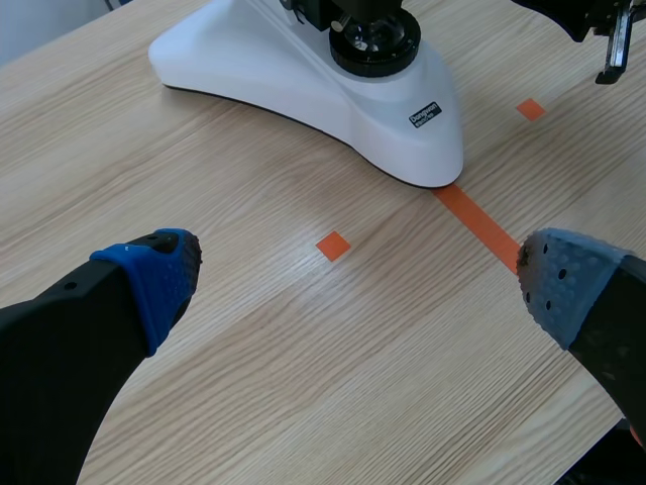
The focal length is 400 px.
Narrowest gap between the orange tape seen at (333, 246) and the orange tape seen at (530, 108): 195 mm
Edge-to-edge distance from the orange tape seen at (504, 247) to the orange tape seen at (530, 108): 97 mm
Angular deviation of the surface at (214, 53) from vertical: 58°
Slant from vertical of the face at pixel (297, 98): 9°
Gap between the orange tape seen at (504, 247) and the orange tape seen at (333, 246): 80 mm
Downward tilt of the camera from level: 65°
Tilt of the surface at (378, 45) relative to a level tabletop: 18°
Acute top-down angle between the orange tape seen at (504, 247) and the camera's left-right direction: 54°
